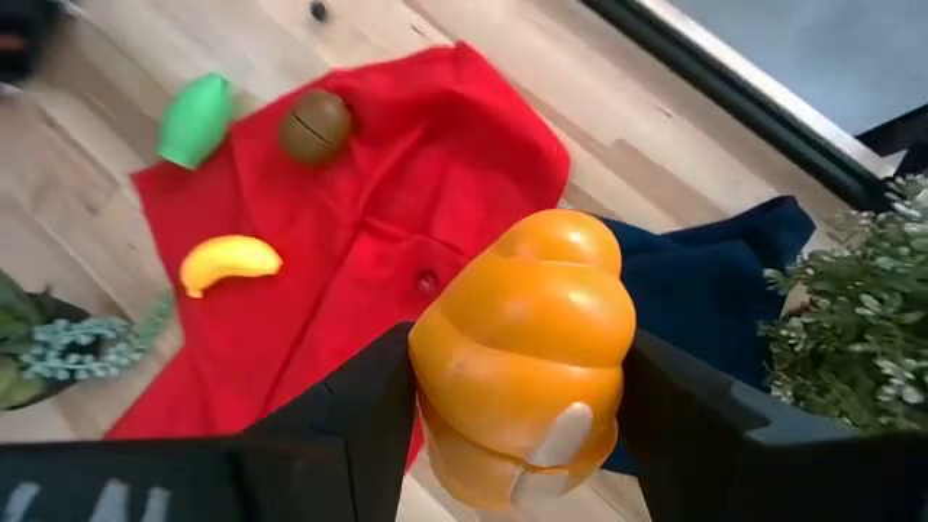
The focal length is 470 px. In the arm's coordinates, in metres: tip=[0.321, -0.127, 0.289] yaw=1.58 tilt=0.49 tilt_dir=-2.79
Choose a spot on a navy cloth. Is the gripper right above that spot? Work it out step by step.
Navy cloth: pixel (693, 282)
Where the gripper would land: (518, 340)
Gap right in the picture ≈ 0.117 m
Gap up in the picture ≈ 0.028 m
Picture right, in the arm's axes = (cos(yaw), sin(yaw)) = (cos(1.58), sin(1.58)) = (-0.009, 1.000)
Picture up, in the arm's axes = (-sin(yaw), cos(yaw)) = (-1.000, -0.009)
Move = gap right * picture right + gap up * picture up = 0.117 * (-0.009, 1.000) + 0.028 * (-1.000, -0.009) = (-0.029, 0.117) m
Goal = tip + move = (0.321, -0.127) + (-0.029, 0.117) = (0.292, -0.010) m
Distance to move = sqrt((-0.029)^2 + 0.117^2) = 0.121 m
Lined up (within 0.02 m)? 0.121 >= 0.02, so no
